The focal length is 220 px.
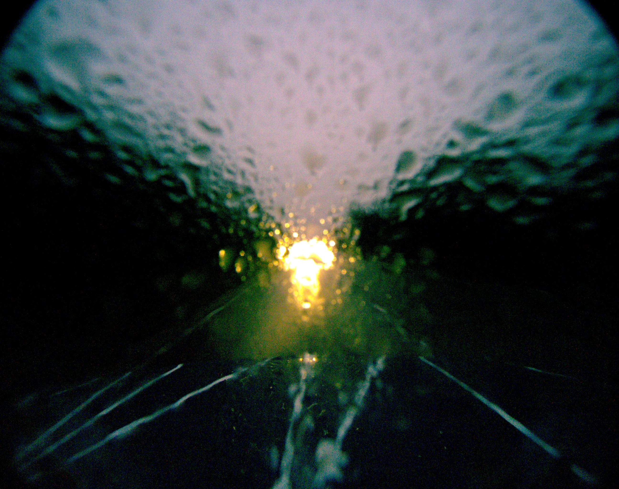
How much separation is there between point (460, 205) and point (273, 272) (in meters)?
13.6

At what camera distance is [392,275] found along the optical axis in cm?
1064

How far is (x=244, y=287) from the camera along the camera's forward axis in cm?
925

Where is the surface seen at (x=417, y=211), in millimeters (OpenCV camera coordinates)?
(10556, -3470, 21443)

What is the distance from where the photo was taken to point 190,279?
17.0m

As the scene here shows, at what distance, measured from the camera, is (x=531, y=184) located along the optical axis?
12278 mm

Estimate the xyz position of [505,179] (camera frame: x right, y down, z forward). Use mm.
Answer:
(10669, -3664, 11901)

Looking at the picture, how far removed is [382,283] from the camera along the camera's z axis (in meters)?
8.80

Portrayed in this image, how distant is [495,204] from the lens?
13.3 metres

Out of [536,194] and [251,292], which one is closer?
[251,292]

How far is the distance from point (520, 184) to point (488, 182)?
7.38 feet

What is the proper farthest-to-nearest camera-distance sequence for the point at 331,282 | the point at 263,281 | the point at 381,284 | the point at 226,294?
the point at 263,281
the point at 331,282
the point at 381,284
the point at 226,294

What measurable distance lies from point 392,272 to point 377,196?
24.5 m

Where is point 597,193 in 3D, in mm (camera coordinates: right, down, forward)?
(12796, -2372, 9689)

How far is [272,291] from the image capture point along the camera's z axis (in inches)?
309

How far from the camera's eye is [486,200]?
1324cm

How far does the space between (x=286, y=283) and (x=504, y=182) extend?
1439cm

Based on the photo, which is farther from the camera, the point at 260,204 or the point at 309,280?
the point at 260,204

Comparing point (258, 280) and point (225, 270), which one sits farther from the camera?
point (225, 270)

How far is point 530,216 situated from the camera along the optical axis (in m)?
11.6

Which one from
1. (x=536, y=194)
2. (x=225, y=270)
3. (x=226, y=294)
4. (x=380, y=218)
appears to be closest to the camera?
(x=226, y=294)

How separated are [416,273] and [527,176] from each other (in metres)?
7.42

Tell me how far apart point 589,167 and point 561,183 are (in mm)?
1657
